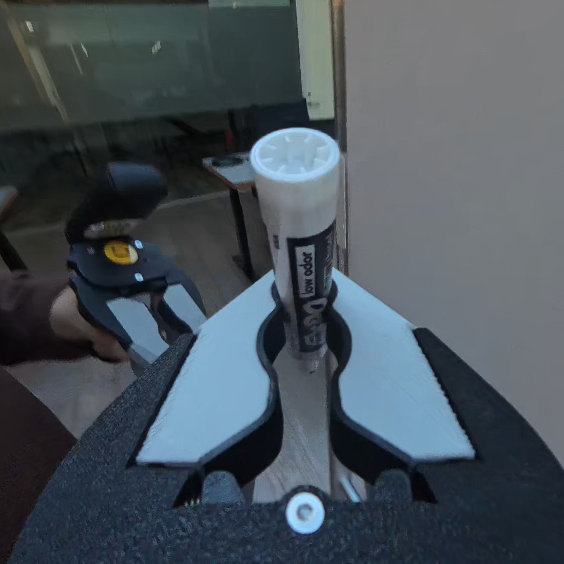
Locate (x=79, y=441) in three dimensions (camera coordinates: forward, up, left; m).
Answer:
(0.076, -0.036, 0.044)

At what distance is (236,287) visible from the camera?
2.335 metres

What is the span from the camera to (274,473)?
117.6 cm

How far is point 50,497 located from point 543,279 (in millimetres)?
224

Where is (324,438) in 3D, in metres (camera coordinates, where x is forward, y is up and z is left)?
(1.268, -0.629, -0.181)

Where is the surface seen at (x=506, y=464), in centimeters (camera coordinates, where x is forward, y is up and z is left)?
(5.7, -3.5, -4.3)

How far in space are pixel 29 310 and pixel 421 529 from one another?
0.390 metres

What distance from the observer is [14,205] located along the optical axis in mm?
4089

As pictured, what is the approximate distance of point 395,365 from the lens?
0.081 m

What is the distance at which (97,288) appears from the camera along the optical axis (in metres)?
0.275

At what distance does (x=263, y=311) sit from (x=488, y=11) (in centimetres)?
19.0

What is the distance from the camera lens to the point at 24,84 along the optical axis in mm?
3308

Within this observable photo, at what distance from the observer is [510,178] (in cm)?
17.7

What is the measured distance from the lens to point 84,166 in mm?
3870

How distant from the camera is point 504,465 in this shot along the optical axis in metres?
0.057

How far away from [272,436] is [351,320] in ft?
0.139
